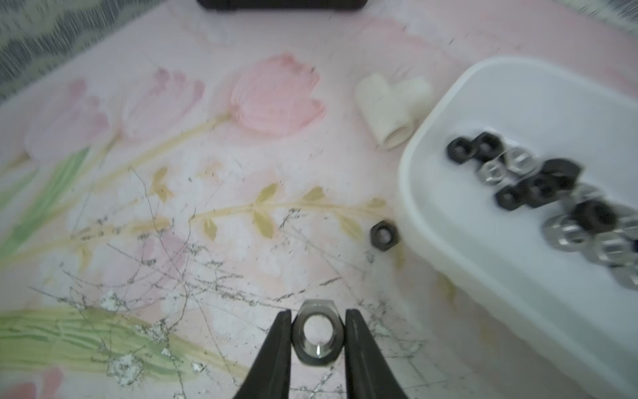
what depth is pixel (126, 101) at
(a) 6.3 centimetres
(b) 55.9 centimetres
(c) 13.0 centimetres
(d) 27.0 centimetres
(d) 27.0 centimetres
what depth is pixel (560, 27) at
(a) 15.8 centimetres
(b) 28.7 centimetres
(b) 28.7 centimetres
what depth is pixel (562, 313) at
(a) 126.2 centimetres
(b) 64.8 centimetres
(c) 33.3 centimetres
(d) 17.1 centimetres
(d) 17.1 centimetres
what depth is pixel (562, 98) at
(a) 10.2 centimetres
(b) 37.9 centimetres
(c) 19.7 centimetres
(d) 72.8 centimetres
(c) 19.7 centimetres
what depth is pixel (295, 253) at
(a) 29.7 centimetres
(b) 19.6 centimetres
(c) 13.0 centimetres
(b) 19.6 centimetres
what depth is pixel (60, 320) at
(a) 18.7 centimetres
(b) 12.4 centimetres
(a) 18.7 centimetres
